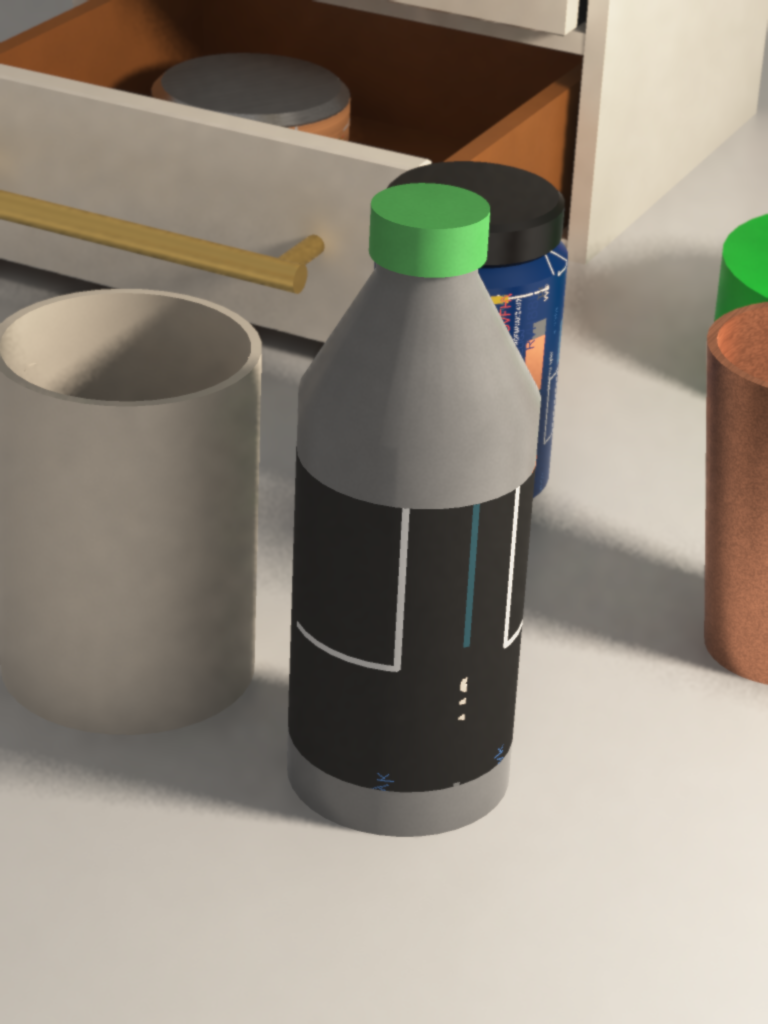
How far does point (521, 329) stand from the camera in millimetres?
800

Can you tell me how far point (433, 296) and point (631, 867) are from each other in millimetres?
168

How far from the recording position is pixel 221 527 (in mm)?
700

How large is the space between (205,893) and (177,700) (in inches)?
3.05

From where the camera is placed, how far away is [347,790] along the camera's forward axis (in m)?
0.68

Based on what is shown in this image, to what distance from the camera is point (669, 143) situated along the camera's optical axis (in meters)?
1.09

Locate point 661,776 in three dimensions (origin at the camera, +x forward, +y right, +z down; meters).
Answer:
(0.712, 0.079, 0.076)

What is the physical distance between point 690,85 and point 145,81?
243 millimetres

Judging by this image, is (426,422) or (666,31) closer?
(426,422)

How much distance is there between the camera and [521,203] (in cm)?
80.0

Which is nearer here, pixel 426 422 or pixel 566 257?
pixel 426 422

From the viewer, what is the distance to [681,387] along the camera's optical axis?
3.061 ft

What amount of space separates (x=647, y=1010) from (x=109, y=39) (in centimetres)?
59.3

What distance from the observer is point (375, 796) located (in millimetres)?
676

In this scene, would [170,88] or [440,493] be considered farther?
[170,88]

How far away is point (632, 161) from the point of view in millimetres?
1050

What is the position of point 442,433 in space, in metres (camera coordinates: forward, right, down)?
(0.624, 0.015, -0.020)
